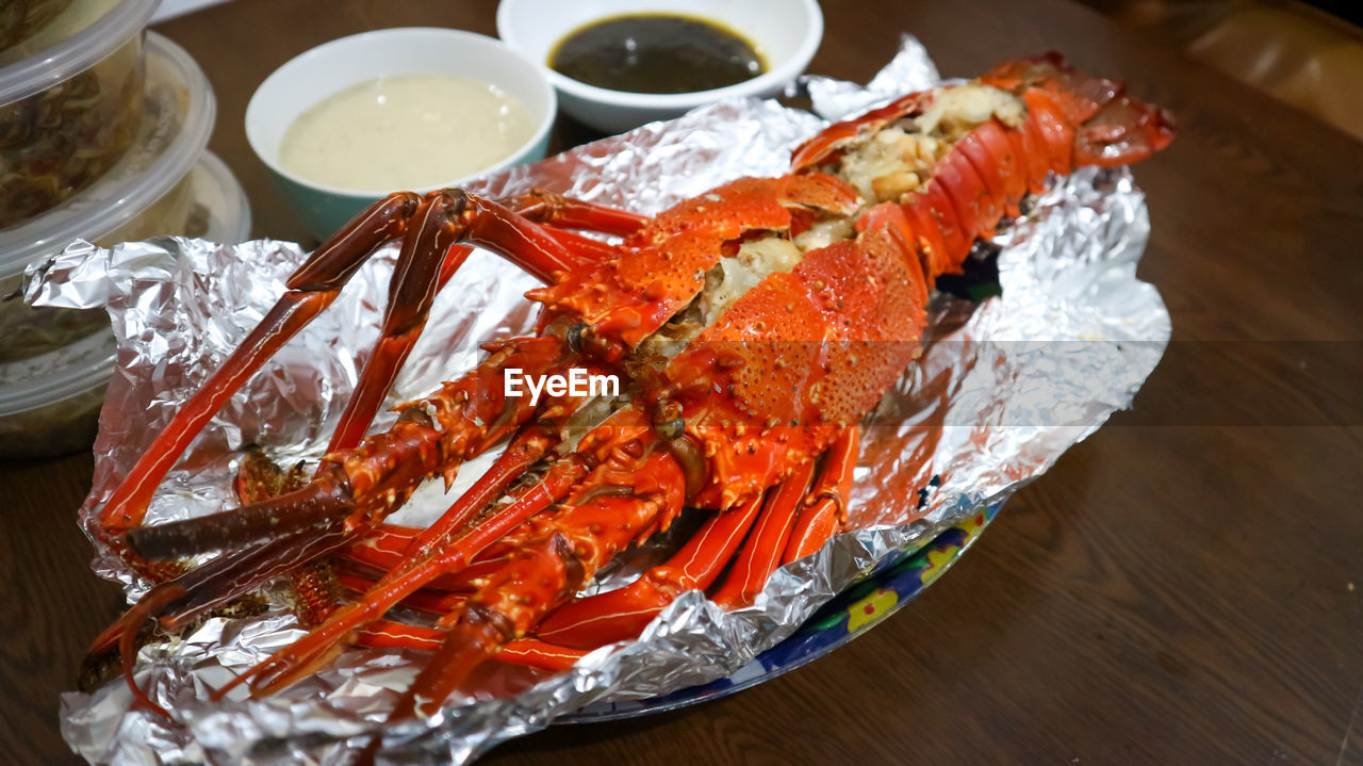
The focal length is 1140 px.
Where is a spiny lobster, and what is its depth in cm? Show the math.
Location: (689, 414)
Edges: (92, 652), (1163, 112)
Size in pixels = √((1163 - 92)² + (652 - 112)²) = 1199 px
Physical size ≈ 38.9 cm
Depth = focal length × physical size / size in pixels = 1140 × 38.9 / 1199 = 37.0 cm
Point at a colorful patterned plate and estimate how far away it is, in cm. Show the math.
Location: (818, 625)
Edges: (560, 720), (998, 511)
Size in pixels = √((998 - 560)² + (720 - 511)²) = 485 px
Physical size ≈ 15.2 cm
Depth = focal length × physical size / size in pixels = 1140 × 15.2 / 485 = 35.7 cm
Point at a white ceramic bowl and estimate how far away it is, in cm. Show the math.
Location: (370, 66)
Edges: (247, 140), (539, 66)
Size in pixels = √((539 - 247)² + (140 - 66)²) = 301 px
Physical size ≈ 12.8 cm
Depth = focal length × physical size / size in pixels = 1140 × 12.8 / 301 = 48.5 cm
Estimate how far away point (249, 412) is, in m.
0.395
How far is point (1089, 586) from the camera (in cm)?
39.3
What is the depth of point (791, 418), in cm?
38.3
